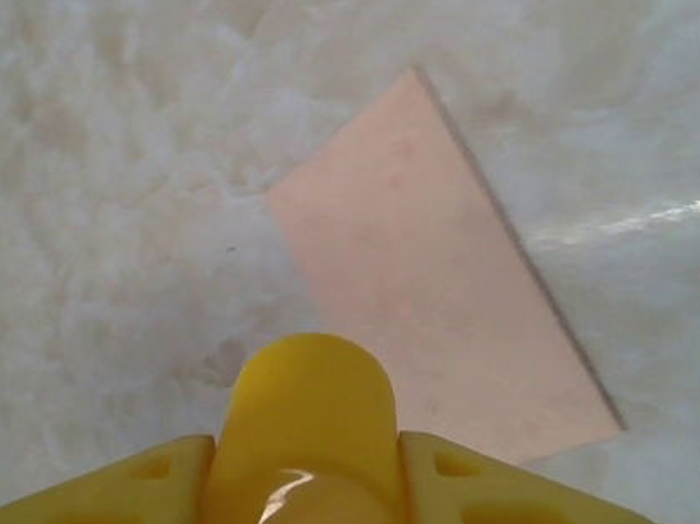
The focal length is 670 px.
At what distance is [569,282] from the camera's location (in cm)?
25.3

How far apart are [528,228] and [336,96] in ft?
0.351

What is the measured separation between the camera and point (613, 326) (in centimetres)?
24.6

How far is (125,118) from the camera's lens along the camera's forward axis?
1.340ft

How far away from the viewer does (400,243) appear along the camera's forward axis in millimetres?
294

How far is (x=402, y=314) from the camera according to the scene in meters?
0.300

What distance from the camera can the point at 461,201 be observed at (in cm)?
27.2

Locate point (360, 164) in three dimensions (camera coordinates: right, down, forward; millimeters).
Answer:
(4, -45, 301)

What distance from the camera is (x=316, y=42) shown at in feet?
0.997

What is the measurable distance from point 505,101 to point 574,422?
4.86 inches

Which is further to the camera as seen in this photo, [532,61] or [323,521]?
[532,61]

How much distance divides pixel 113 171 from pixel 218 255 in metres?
0.112

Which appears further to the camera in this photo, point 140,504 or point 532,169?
point 532,169

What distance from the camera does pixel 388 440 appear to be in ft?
0.275

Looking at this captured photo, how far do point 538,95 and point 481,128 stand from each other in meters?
0.026

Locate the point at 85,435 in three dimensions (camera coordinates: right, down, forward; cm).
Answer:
(-20.9, 13.7, 51.5)

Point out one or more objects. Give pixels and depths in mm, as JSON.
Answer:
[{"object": "envelope", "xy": [429, 262], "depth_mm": 286}, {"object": "yellow glue stick cap", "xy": [309, 482], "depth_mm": 76}]

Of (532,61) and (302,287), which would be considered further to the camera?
(302,287)
